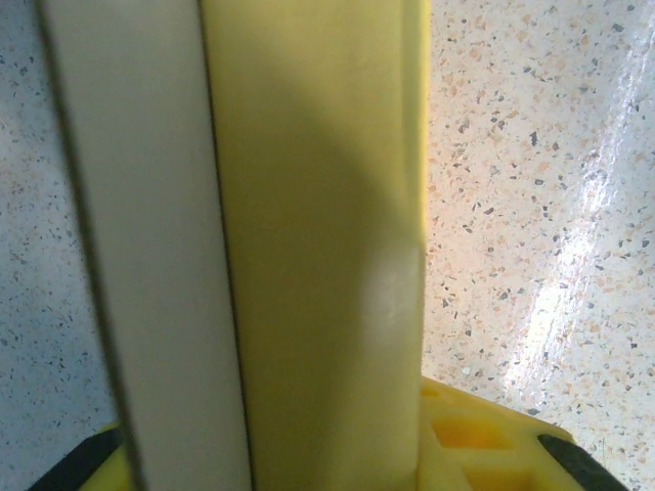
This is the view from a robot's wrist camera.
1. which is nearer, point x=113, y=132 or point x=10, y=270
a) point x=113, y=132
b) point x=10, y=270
a) point x=113, y=132
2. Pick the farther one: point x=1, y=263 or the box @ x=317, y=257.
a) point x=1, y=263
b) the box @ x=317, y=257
a) point x=1, y=263
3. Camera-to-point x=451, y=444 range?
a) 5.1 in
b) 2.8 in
b) 2.8 in
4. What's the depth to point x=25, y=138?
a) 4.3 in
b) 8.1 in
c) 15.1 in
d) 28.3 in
b) 8.1 in
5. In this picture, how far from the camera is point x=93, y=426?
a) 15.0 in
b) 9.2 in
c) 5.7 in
b) 9.2 in
